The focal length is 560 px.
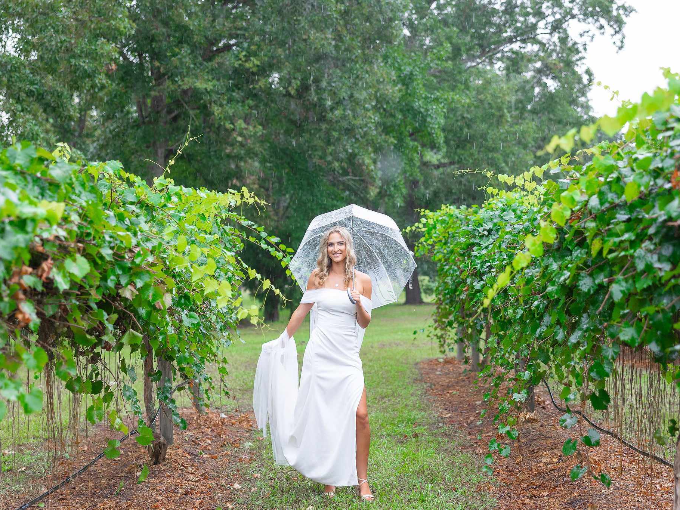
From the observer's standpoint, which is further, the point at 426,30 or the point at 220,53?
the point at 426,30

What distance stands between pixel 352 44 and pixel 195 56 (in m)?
4.19

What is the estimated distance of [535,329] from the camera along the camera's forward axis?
2.88 m

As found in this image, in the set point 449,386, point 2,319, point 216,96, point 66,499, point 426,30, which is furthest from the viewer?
point 426,30

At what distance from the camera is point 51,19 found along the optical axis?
10.9m

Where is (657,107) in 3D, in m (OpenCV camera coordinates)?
(0.90, -0.42, 1.60)

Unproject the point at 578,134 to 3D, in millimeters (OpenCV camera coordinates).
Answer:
(736, -372, 1755)

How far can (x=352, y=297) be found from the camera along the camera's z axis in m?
4.75

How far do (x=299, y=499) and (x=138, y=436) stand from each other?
2.37 m

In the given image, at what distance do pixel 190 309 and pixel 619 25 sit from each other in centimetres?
2387

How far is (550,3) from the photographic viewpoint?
23.1m

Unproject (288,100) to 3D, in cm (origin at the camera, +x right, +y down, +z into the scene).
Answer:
(-146, -439, 1606)

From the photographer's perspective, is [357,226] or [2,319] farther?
[357,226]

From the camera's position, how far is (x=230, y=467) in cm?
541

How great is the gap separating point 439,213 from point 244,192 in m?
4.42

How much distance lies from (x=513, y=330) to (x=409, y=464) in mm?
2467

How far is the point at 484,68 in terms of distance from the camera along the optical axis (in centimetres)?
2459

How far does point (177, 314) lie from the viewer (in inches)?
127

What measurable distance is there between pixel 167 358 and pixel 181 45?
1270 centimetres

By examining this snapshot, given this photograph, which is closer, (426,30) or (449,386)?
(449,386)

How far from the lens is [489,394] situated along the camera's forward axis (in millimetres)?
4401

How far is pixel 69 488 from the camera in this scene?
15.3 ft

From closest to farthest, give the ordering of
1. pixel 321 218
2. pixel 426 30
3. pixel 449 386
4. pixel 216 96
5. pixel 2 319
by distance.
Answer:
pixel 2 319, pixel 321 218, pixel 449 386, pixel 216 96, pixel 426 30
